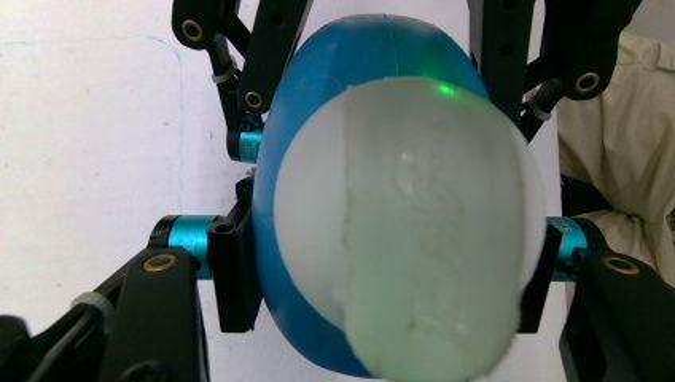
Q1. I want to know how far the point at (51, 174) is from the point at (666, 199). (Unit: metres)
A1. 0.602

Q2. Which one is farther, camera-wise: the point at (56, 304) or the point at (620, 180)?
A2. point at (620, 180)

Q3. Which is at a greater distance from the camera, the point at (666, 199) or the point at (433, 19)?
A3. point at (666, 199)

Q4. Report the depth value at the point at (51, 174). (Unit: metres)
A4. 0.287

Q5. From the camera, how far is the point at (288, 347)? (Unit: metres)
A5. 0.271

Q6. Estimate how far the point at (56, 304) lies from the point at (75, 155) in the physical scene. (Unit: metres)
A6. 0.124

Q7. Report the depth value at the point at (75, 155). (Unit: metres)
A7. 0.287

